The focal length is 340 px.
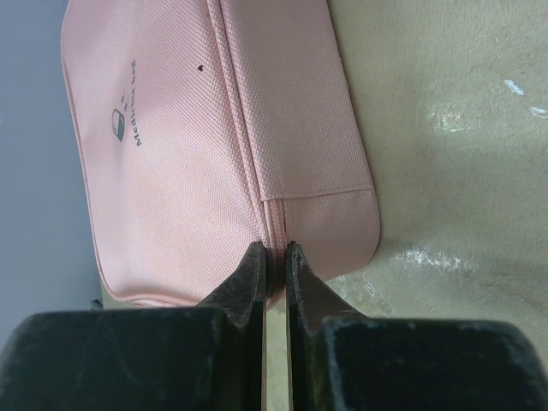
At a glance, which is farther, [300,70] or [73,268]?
[73,268]

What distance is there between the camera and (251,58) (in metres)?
0.137

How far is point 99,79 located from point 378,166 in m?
0.201

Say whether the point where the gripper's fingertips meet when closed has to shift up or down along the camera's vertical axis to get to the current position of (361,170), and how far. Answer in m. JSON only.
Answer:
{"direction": "up", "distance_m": 0.038}

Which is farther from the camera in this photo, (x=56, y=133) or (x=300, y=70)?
(x=56, y=133)

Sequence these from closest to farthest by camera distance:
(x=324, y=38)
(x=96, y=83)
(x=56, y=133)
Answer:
1. (x=324, y=38)
2. (x=96, y=83)
3. (x=56, y=133)

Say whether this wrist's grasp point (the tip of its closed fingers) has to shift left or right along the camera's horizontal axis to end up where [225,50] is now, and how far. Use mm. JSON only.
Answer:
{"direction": "left", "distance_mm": 21}

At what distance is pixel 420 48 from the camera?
0.168 meters

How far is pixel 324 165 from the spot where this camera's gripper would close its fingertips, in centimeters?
4.4

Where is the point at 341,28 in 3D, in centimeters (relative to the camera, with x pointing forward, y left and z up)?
(20.0, -3.6, 10.9)

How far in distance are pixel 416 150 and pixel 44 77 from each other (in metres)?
0.706

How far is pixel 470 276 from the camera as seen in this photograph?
163 mm

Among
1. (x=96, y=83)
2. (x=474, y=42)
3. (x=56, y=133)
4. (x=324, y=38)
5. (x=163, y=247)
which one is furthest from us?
(x=56, y=133)

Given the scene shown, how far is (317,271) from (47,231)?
26.33 inches

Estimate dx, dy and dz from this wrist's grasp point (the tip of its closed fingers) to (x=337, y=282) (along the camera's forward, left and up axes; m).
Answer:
(0.075, -0.039, -0.030)

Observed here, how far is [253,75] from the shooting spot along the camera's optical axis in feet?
0.447

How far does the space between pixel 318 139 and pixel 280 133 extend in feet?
0.072

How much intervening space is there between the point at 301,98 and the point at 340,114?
26mm

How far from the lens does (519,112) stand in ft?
0.464

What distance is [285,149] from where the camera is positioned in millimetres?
141

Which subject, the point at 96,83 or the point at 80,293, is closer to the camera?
the point at 96,83

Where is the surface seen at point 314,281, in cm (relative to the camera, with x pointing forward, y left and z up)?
(9.8, -1.0, -2.0)

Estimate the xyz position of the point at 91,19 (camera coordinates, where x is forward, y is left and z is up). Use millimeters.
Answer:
(233, 133, 134)

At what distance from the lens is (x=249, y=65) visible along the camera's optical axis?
13.6 cm

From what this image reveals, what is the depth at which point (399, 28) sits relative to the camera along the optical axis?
0.571ft

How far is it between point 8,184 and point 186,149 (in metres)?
0.622

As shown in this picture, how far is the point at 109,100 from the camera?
22.7 centimetres
